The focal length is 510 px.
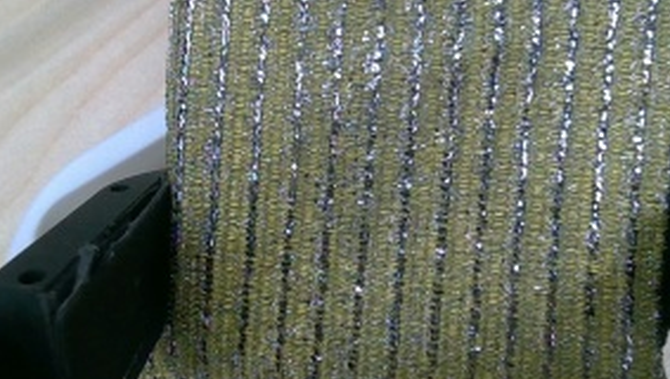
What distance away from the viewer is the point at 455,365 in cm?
7.8

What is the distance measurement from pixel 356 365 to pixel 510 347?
0.02 m

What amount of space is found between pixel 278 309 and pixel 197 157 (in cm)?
2.7

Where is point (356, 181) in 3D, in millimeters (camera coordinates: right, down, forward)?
(3, -1, 78)

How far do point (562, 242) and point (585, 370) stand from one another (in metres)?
0.02

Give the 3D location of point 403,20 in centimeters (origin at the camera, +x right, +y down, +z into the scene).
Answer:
(1.0, -2.6, 7.6)

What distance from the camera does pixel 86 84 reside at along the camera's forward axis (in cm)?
14.2

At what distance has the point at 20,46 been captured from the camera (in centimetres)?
14.7

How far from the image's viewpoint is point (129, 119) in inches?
5.46

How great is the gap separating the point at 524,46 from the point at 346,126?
1.15 inches

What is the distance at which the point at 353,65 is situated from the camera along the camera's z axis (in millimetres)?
77

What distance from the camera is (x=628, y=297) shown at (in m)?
0.07

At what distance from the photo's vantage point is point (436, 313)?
7.8 cm

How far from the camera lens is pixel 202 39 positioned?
0.08m

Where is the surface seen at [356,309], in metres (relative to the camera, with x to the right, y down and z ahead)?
(0.003, 0.018, 0.080)

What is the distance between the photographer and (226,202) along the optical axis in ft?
0.27

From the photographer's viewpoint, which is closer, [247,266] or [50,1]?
[247,266]

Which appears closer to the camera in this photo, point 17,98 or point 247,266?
point 247,266

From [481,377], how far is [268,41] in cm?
6.1

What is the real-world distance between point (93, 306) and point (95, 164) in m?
0.06

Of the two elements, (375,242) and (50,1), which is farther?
(50,1)
